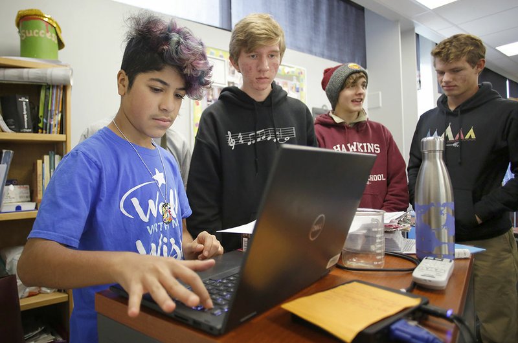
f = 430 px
Of the laptop and point (x=261, y=83), the one nearer the lens is the laptop.
In camera coordinates, the stainless steel water bottle has a depth of 84.3 centimeters.
From the viewpoint of this photo, point (x=240, y=134) is 140.7 centimeters away.
Of point (x=206, y=175) and the silver chain necklace, the shallower in depth is the silver chain necklace.
The depth of point (x=422, y=187) is 86.4 centimeters.
Between the papers on desk at (x=349, y=308) and the silver chain necklace at (x=166, y=204), the distance is 56.9 centimeters.
The glass beaker at (x=365, y=240) sits deeper in the scene than the papers on desk at (x=349, y=308), by 28.1 centimeters.
The glass beaker at (x=365, y=240) lies at a distance from the laptop at (x=283, y=237) of about 35.6 centimeters.
